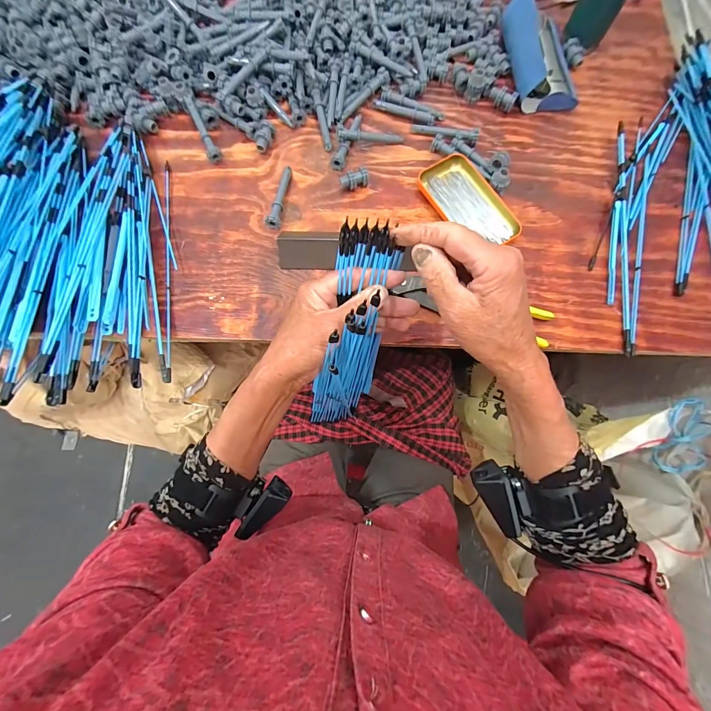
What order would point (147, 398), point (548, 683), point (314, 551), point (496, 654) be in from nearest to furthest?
point (548, 683) → point (496, 654) → point (314, 551) → point (147, 398)

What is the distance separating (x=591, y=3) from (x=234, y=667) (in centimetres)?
85.2

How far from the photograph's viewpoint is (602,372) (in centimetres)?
98.3

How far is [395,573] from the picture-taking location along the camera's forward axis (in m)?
0.305

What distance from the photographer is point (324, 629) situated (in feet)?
0.690

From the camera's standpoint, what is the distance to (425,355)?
0.696m

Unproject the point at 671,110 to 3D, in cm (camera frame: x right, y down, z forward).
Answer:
(48.2, -37.3, 51.4)

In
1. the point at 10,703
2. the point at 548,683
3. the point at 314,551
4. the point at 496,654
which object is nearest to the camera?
the point at 10,703

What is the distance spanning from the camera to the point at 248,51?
0.489 metres

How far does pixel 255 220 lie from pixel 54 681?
0.451 m

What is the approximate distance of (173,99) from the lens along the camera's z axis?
48.8 cm

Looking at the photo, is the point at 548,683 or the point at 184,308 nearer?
the point at 548,683

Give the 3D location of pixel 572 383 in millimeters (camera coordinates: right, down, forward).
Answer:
(705, 91, 1092)

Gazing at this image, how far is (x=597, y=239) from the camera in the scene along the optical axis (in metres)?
0.457

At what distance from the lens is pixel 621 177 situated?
464 mm

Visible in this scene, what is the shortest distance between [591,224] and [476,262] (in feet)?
1.150

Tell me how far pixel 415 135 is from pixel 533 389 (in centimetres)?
42.4

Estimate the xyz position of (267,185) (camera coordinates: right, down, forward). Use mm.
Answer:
(-124, -239, 474)

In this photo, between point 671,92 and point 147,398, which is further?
point 147,398

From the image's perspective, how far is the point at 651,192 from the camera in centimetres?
48.3

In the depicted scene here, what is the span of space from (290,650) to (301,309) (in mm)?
236

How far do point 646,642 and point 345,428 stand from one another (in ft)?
1.334

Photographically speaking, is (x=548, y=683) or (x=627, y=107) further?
(x=627, y=107)
